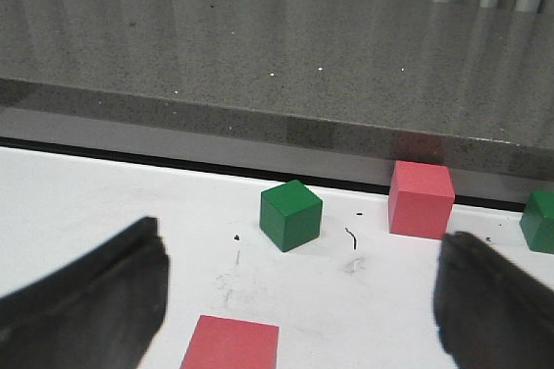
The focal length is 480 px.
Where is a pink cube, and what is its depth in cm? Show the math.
Pixel: (422, 197)
Edge pixels: (416, 235), (426, 164)
Apparent span = sqrt((426 - 416)^2 + (235 - 164)^2) = 72 px
Physical span: about 8.1 cm
Depth = focal length * physical span / apparent span = 480 * 8.1 / 72 = 54.0 cm
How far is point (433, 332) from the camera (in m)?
0.43
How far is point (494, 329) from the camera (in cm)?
9.0
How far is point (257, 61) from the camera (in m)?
0.70
